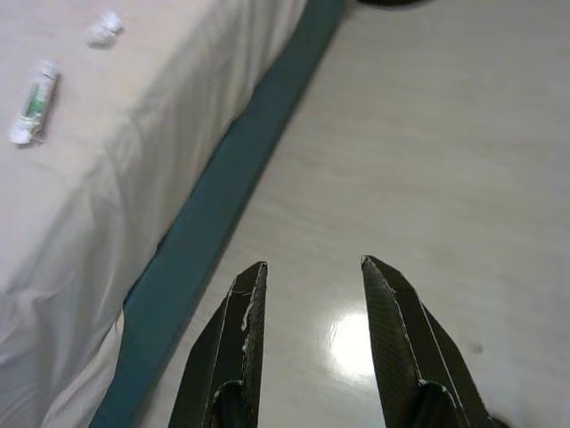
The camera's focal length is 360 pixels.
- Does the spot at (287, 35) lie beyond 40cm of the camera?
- yes
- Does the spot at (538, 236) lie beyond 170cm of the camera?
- no
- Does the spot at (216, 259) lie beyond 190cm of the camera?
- no
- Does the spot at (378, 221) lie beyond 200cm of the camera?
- no
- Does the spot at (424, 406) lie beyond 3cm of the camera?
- yes
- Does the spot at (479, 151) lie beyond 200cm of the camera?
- no
